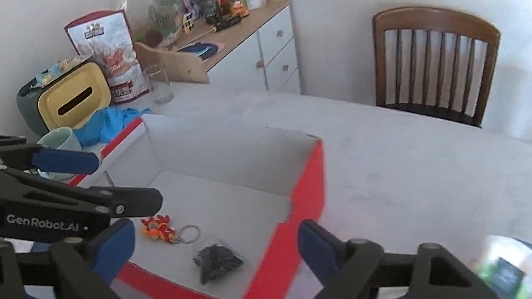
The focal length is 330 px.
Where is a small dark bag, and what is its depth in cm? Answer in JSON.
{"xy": [219, 260], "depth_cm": 36.7}
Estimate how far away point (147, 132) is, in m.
0.516
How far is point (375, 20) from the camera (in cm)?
92.5
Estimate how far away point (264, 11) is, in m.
1.092
